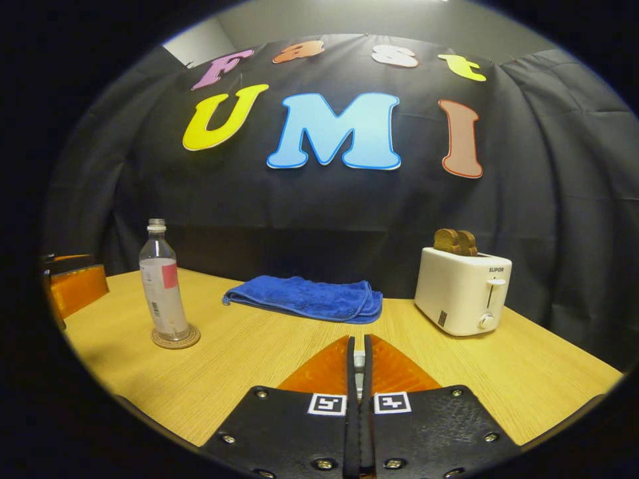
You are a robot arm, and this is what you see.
Query: Depth estimate for the spot at (252, 385), please. In millimetres, please.
Result: Approximately 184 millimeters
Query: Looking at this photo, what's the depth of the spot at (203, 132), in millimetres?
Result: Approximately 542 millimeters
Query: How far does the spot at (243, 261) sit from the spot at (516, 217), in millimetres?
Result: Approximately 817 millimeters
Query: How far is the spot at (430, 217) from me, looking through this camera, in millimetres?
Result: Approximately 485 millimeters
Query: Determine the distance from the spot at (229, 251) to the spot at (430, 217). In millimetres, please.
Result: Approximately 568 millimeters
